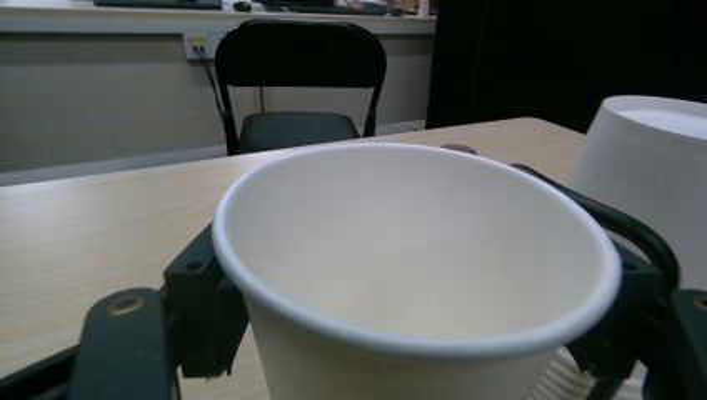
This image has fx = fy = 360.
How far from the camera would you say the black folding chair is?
~97.5 centimeters
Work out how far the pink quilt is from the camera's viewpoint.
Not in frame
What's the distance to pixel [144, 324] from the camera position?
~5.8 centimeters
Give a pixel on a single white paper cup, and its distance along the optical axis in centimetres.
[417, 275], 10.4 centimeters
